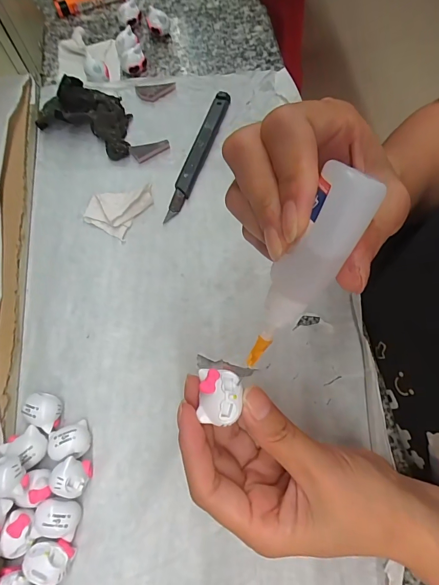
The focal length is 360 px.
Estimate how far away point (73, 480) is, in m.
0.213
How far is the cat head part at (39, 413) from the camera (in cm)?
24.0
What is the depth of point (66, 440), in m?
0.223
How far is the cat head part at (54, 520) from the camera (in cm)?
21.7
